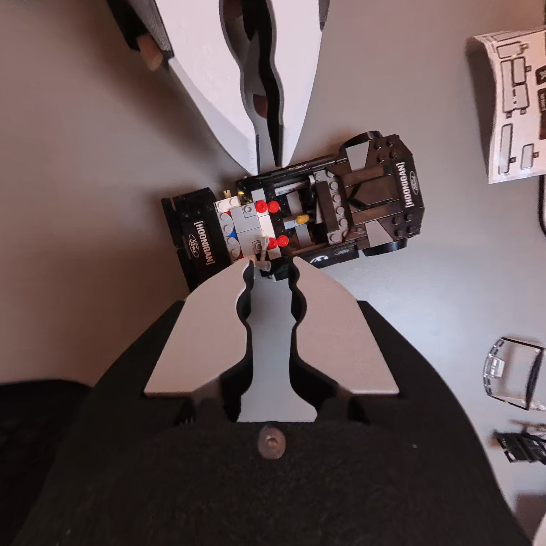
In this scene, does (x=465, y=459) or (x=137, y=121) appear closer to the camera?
(x=465, y=459)

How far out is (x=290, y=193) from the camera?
16.8 cm

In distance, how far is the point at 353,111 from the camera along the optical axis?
0.571 ft

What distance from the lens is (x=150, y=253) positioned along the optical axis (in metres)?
0.179

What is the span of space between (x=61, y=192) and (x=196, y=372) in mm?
193

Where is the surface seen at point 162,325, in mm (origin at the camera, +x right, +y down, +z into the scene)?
(-39, 18, 83)

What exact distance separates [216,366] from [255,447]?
2.6 centimetres

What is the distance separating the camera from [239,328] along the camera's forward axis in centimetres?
8.2

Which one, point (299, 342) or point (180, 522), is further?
point (299, 342)

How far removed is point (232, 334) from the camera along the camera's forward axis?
8.0cm

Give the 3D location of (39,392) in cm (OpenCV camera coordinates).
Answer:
(-16.9, 8.7, 17.1)

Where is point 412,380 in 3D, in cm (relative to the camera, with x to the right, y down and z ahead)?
(3.9, 3.0, 6.5)

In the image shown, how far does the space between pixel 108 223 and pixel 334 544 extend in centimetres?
20.8

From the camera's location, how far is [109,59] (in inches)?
6.69

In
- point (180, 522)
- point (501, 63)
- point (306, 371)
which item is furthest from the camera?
point (501, 63)

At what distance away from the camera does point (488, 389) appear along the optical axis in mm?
187

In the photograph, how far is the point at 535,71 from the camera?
0.525ft

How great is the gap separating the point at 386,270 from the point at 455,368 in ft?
0.313

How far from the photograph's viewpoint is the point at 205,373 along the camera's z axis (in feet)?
0.221

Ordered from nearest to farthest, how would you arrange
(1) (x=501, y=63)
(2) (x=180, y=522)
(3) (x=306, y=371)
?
(2) (x=180, y=522) < (3) (x=306, y=371) < (1) (x=501, y=63)

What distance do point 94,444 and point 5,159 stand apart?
23.1 cm

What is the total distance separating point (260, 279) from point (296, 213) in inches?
2.16

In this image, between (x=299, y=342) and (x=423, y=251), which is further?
(x=423, y=251)
